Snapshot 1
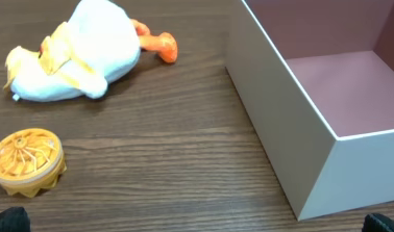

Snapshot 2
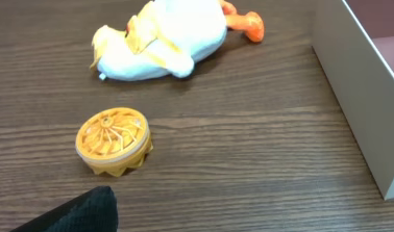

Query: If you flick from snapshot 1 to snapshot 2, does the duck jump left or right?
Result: Right.
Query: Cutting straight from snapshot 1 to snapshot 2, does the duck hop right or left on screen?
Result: Right.
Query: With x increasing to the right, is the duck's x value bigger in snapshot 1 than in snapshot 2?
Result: No.
